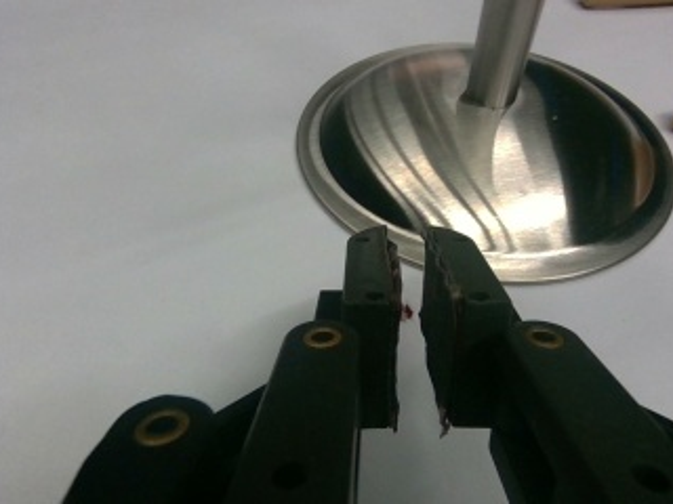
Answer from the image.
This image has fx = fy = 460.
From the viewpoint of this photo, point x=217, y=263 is 0.151 meters away.
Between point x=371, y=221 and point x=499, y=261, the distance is 0.044 meters.
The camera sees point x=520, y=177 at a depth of 0.160 meters.
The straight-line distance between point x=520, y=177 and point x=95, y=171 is 0.161 meters.
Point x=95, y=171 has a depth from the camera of 0.182 meters.
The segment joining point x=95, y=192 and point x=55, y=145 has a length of 0.038 meters.
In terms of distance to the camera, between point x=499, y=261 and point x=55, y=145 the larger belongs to point x=55, y=145.
